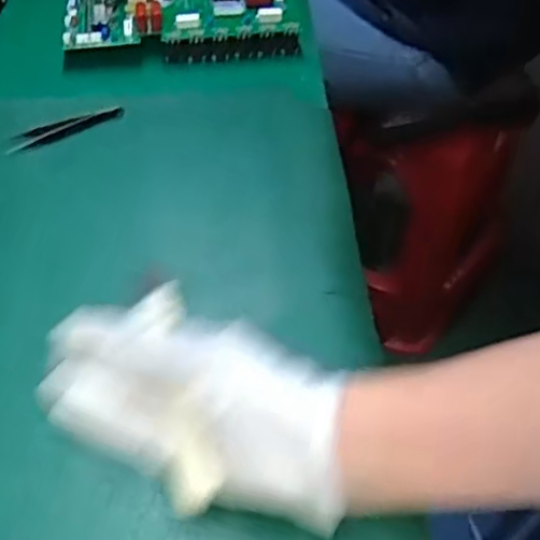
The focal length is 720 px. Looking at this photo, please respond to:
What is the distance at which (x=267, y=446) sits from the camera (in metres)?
0.360

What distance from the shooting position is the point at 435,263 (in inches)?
51.90

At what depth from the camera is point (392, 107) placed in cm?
103.7

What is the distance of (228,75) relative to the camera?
2.205ft

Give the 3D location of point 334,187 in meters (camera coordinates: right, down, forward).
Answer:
(0.048, -0.064, 0.565)

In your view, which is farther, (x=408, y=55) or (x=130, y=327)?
(x=408, y=55)

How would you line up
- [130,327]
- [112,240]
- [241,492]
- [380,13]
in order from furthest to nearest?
[380,13] → [112,240] → [130,327] → [241,492]

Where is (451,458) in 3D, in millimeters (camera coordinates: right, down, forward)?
(87, 92, 365)

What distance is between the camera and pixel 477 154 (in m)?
1.178

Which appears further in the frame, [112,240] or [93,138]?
[93,138]

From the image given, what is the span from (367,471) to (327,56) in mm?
732

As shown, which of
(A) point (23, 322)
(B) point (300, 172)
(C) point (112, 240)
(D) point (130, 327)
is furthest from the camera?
(B) point (300, 172)

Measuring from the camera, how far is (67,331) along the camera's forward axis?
1.376 feet

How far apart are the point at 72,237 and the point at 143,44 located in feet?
0.796

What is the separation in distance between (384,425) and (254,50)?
445mm

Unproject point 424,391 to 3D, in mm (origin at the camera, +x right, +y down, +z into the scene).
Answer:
(75, 59, 368)

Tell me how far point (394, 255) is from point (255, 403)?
0.952 meters

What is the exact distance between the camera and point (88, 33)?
2.120 feet

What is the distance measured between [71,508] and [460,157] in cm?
95.1

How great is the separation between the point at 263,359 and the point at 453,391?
94 mm

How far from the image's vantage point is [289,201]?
1.840 feet

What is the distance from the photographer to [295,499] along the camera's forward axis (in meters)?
0.358

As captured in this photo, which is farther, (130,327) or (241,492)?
(130,327)
